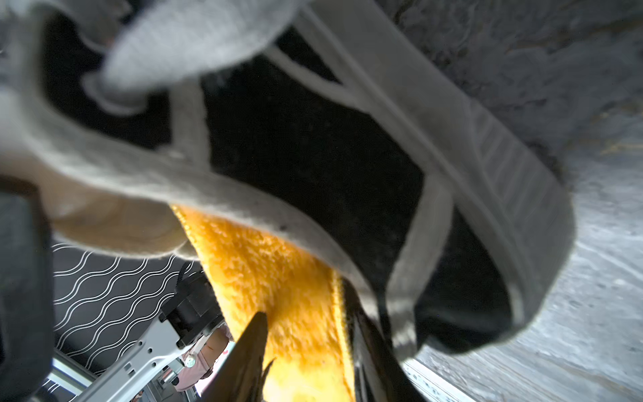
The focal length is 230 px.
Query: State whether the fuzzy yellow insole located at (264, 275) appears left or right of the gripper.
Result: Left.
